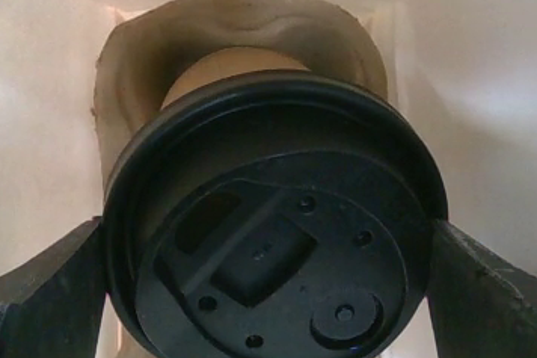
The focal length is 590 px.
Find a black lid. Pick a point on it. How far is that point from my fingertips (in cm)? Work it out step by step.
Where the fingertips would meet: at (269, 235), depth ~ 14.9 cm
Black lid: at (276, 201), depth ~ 12.9 cm
Ahead = object depth - fingertip depth = 12.9 - 14.9 = -2.0 cm
Right of the fingertips ~ 0.2 cm
Down from the fingertips ~ -1.0 cm
Total distance = sqrt(ahead**2 + right**2 + down**2) = sqrt((-2.0)**2 + 0.2**2 + (-1.0)**2) = 2.2 cm
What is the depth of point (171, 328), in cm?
13.7
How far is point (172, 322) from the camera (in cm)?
13.6
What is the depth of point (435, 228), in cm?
14.0
